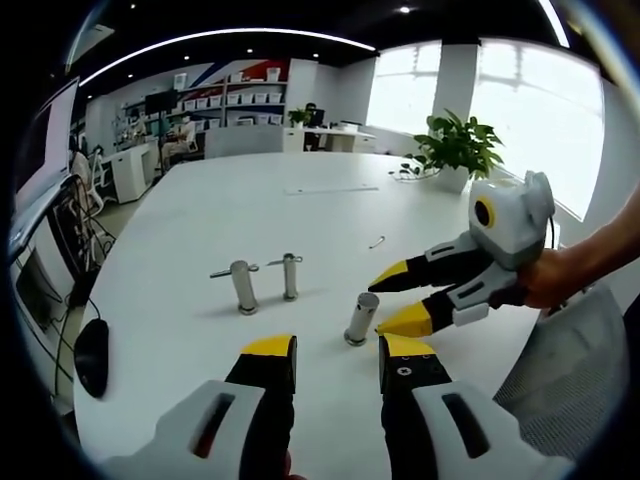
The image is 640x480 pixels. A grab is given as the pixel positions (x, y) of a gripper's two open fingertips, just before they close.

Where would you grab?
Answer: [[210, 309], [264, 268]]

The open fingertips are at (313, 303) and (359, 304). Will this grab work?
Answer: No

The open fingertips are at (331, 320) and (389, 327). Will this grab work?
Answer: Yes

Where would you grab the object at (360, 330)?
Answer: [[337, 319], [384, 321]]

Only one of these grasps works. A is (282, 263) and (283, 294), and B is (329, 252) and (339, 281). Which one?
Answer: A

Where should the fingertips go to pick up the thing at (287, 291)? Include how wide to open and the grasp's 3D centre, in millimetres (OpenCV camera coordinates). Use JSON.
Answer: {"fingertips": [[266, 267], [315, 287]], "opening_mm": 66, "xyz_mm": [-51, 38, 236]}

